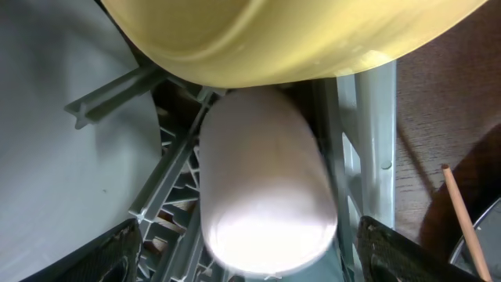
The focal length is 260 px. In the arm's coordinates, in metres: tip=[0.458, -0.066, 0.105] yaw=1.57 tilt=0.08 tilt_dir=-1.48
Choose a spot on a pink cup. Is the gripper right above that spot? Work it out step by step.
Pink cup: at (262, 180)
Where the gripper would land: (250, 219)
Gap right in the picture ≈ 0.005 m
Gap up in the picture ≈ 0.013 m
Picture right, in the arm's axes = (cos(yaw), sin(yaw)) = (cos(1.57), sin(1.57)) = (0.001, 1.000)
Picture up, in the arm's axes = (-sin(yaw), cos(yaw)) = (-1.000, 0.001)
Move = gap right × picture right + gap up × picture up = 0.005 × (0.001, 1.000) + 0.013 × (-1.000, 0.001) = (-0.013, 0.005) m
New position = tip + move = (0.458, -0.066) + (-0.013, 0.005) = (0.445, -0.061) m
Length of the move = √((-0.013)² + 0.005²) = 0.014 m
Lined up (within 0.02 m)? 0.014 < 0.02, so yes
